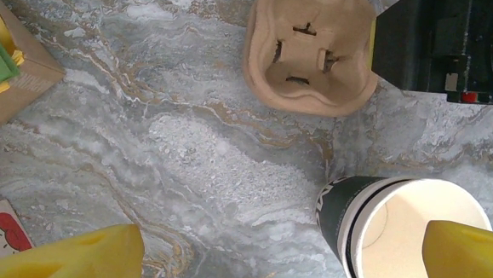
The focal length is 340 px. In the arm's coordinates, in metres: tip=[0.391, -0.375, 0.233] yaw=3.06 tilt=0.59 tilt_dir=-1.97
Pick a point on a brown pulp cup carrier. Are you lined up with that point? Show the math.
Brown pulp cup carrier: at (311, 20)
Spot straight below the gripper: (233, 180)
Error right in the picture ≈ 0.060 m
Error up in the picture ≈ 0.135 m
Picture right, in the arm's axes = (cos(yaw), sin(yaw)) = (cos(3.06), sin(3.06)) = (-0.997, 0.082)
Picture up, in the arm's axes = (-sin(yaw), cos(yaw)) = (-0.082, -0.997)
Move = error right * picture right + error up * picture up = 0.060 * (-0.997, 0.082) + 0.135 * (-0.082, -0.997) = (-0.071, -0.130) m
Target = tip + move = (0.391, -0.375) + (-0.071, -0.130) = (0.320, -0.505) m
Distance to move = sqrt((-0.071)^2 + (-0.130)^2) = 0.148 m
Lined up (within 0.02 m)? 0.148 >= 0.02, so no
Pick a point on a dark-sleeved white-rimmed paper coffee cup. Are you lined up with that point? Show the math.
Dark-sleeved white-rimmed paper coffee cup: at (390, 212)
Spot straight below the gripper: (233, 180)
Error right in the picture ≈ 0.135 m
Error up in the picture ≈ -0.027 m
Picture right, in the arm's axes = (cos(yaw), sin(yaw)) = (cos(3.06), sin(3.06)) = (-0.997, 0.082)
Picture up, in the arm's axes = (-sin(yaw), cos(yaw)) = (-0.082, -0.997)
Move = error right * picture right + error up * picture up = 0.135 * (-0.997, 0.082) + (-0.027) * (-0.082, -0.997) = (-0.132, 0.038) m
Target = tip + move = (0.391, -0.375) + (-0.132, 0.038) = (0.259, -0.337) m
Distance to move = sqrt((-0.132)^2 + 0.038^2) = 0.137 m
Lined up (within 0.02 m)? 0.137 >= 0.02, so no
